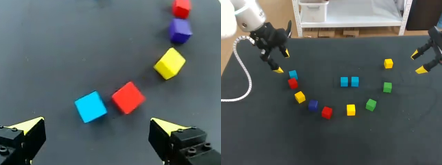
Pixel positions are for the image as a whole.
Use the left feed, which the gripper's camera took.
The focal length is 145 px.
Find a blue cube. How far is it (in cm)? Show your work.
Location: (91, 107)
Opposite edges: (78, 113), (102, 101)
Size in the image = sqrt((102 - 78)^2 + (113 - 101)^2) = 27 px
Actual size: about 3.3 cm
Distance = focal length * actual size / size in the image = 145 * 3.3 / 27 = 17.7 cm
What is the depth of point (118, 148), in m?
0.18
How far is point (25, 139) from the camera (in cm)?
7.2
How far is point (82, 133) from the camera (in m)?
0.19
